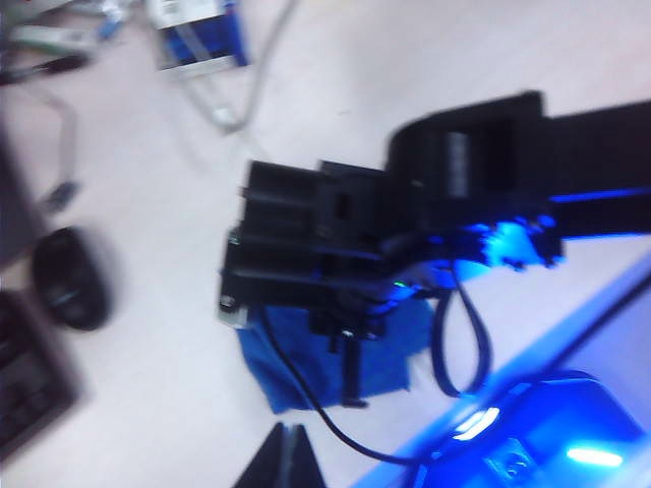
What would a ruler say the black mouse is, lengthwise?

10.7cm

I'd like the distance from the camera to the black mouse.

43.5cm

